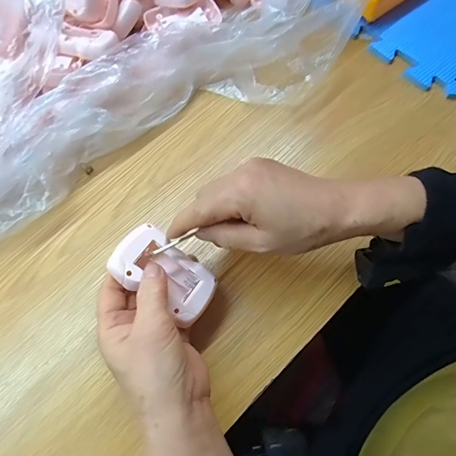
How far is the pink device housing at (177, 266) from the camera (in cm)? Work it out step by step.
Edge pixels: (121, 241), (204, 310)
Actual size ≈ 8.9 cm
Size in pixels = √((204 - 121)² + (310 - 241)²) = 108 px
Focal length ≈ 370 px
Distance = focal length · actual size / size in pixels = 370 · 8.9 / 108 = 30.5 cm
